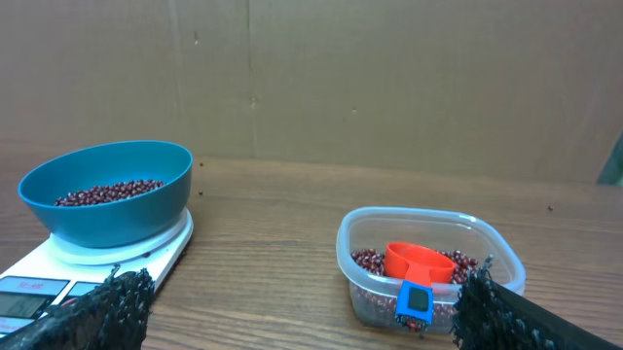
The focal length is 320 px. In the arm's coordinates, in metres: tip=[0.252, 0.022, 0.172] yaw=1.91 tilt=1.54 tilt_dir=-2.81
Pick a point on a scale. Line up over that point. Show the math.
Scale: at (63, 268)
Where the gripper would land: below the picture
Gap right in the picture ≈ -0.242 m
Gap up in the picture ≈ 0.169 m
Picture right, in the arm's axes = (cos(yaw), sin(yaw)) = (cos(1.91), sin(1.91)) = (-0.333, 0.943)
Picture up, in the arm's axes = (-sin(yaw), cos(yaw)) = (-0.943, -0.333)
Move = gap right * picture right + gap up * picture up = -0.242 * (-0.333, 0.943) + 0.169 * (-0.943, -0.333) = (-0.079, -0.284) m
Goal = tip + move = (0.252, 0.022) + (-0.079, -0.284) = (0.173, -0.262) m
Length of the move = sqrt((-0.079)^2 + (-0.284)^2) = 0.295 m
Lined up before the move (within 0.02 m)? 0.295 >= 0.02, so no
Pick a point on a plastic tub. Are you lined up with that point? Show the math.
Plastic tub: at (442, 229)
Where the gripper would land: below the picture
Gap right in the picture ≈ 0.147 m
Gap up in the picture ≈ 0.210 m
Picture right, in the arm's axes = (cos(yaw), sin(yaw)) = (cos(1.91), sin(1.91)) = (-0.333, 0.943)
Picture up, in the arm's axes = (-sin(yaw), cos(yaw)) = (-0.943, -0.333)
Move = gap right * picture right + gap up * picture up = 0.147 * (-0.333, 0.943) + 0.210 * (-0.943, -0.333) = (-0.247, 0.069) m
Goal = tip + move = (0.252, 0.022) + (-0.247, 0.069) = (0.005, 0.091) m
Length of the move = sqrt((-0.247)^2 + 0.069^2) = 0.256 m
Lined up (within 0.02 m)? 0.256 >= 0.02, so no
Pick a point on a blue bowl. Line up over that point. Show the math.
Blue bowl: at (104, 225)
Where the gripper would land: below the picture
Gap right in the picture ≈ -0.189 m
Gap up in the picture ≈ 0.172 m
Picture right, in the arm's axes = (cos(yaw), sin(yaw)) = (cos(1.91), sin(1.91)) = (-0.333, 0.943)
Picture up, in the arm's axes = (-sin(yaw), cos(yaw)) = (-0.943, -0.333)
Move = gap right * picture right + gap up * picture up = -0.189 * (-0.333, 0.943) + 0.172 * (-0.943, -0.333) = (-0.099, -0.236) m
Goal = tip + move = (0.252, 0.022) + (-0.099, -0.236) = (0.153, -0.214) m
Length of the move = sqrt((-0.099)^2 + (-0.236)^2) = 0.256 m
Lined up before the move (within 0.02 m)? 0.256 >= 0.02, so no
